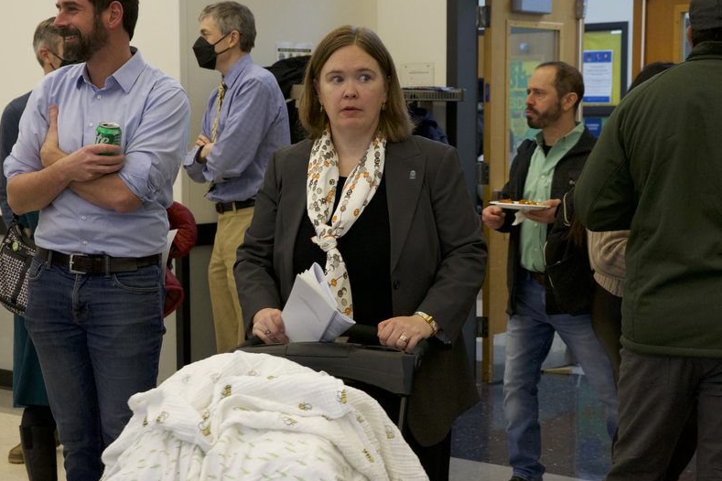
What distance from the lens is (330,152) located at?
2995 millimetres

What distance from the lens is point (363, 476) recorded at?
223 centimetres

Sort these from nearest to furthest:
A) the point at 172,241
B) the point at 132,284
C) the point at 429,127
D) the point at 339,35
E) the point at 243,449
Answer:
the point at 243,449, the point at 339,35, the point at 132,284, the point at 172,241, the point at 429,127

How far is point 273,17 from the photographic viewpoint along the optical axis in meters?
6.58

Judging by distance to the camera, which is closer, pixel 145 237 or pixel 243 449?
pixel 243 449

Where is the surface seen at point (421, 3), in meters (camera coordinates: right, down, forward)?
(0.35, -1.39, 7.01)

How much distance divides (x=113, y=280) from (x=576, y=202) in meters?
1.36

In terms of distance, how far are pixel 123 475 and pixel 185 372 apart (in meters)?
0.28

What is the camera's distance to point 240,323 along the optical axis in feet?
19.5

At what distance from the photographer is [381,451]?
2.34 meters

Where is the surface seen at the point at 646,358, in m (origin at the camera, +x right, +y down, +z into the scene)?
(0.75, 0.31, 3.14)

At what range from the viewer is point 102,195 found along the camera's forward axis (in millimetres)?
3409

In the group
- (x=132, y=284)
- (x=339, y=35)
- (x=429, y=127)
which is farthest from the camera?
(x=429, y=127)

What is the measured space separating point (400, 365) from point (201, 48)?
3.63 metres

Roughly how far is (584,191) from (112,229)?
137cm

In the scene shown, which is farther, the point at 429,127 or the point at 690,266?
the point at 429,127

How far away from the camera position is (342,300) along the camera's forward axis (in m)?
2.88

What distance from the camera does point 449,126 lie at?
6.85m

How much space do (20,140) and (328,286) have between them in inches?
56.9

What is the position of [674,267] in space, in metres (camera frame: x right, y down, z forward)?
(0.80, 0.07, 3.05)

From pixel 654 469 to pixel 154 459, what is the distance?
1.59 metres

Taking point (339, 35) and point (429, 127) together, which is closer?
point (339, 35)

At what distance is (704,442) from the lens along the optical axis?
123 inches
